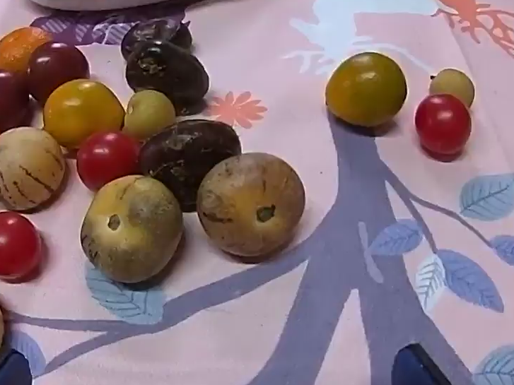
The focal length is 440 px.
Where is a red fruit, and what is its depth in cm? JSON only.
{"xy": [110, 155], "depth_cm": 18.2}
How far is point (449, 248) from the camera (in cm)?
16.9
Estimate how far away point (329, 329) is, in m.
0.155
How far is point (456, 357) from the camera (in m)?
0.141
